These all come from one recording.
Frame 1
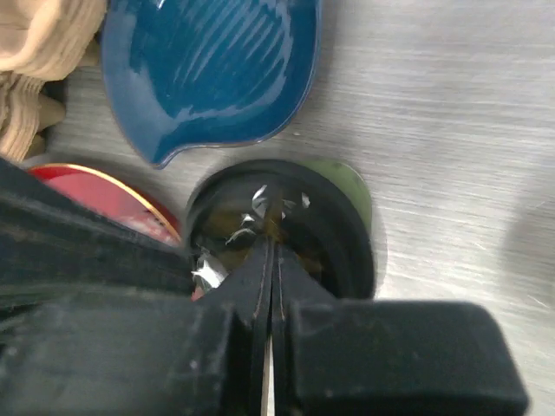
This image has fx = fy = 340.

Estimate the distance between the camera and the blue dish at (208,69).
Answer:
243 mm
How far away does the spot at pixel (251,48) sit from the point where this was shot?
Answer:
230 mm
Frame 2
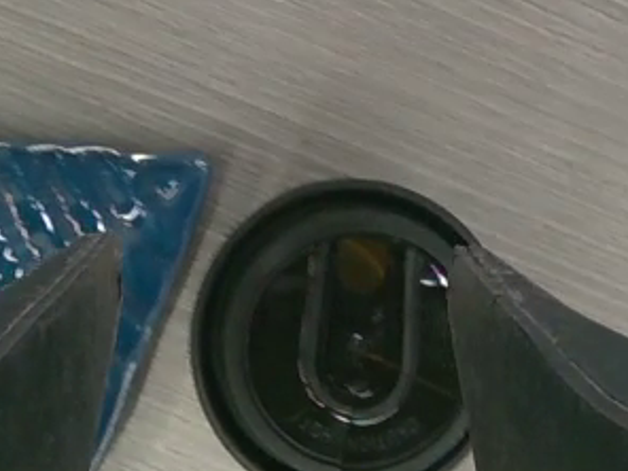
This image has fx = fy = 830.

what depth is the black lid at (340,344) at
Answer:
222 mm
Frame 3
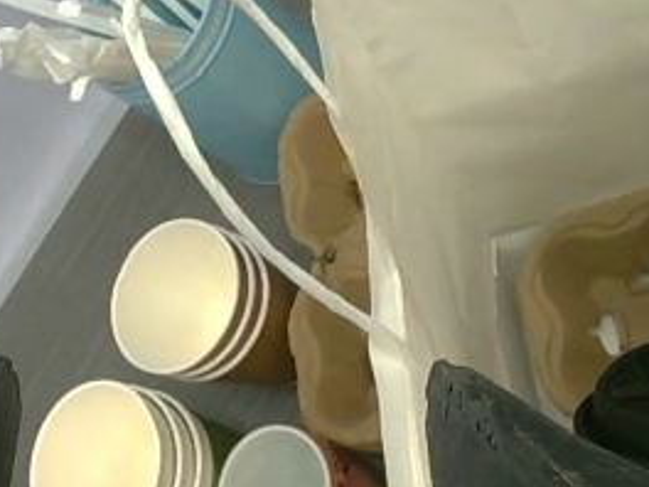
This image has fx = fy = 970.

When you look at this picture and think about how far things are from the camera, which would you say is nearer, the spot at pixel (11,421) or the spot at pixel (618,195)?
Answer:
The spot at pixel (11,421)
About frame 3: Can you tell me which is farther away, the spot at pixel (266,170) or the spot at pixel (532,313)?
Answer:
The spot at pixel (266,170)
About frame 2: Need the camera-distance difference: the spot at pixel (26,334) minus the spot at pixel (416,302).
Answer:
-121 mm
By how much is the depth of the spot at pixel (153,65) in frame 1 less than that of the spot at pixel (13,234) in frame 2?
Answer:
58 mm
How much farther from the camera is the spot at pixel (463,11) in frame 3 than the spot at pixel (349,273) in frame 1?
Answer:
214 mm
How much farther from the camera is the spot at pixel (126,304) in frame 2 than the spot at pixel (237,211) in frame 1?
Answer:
166 mm
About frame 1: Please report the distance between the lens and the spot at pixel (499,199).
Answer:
212 mm
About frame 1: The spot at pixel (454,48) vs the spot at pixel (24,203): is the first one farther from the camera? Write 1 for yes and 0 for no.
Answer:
1
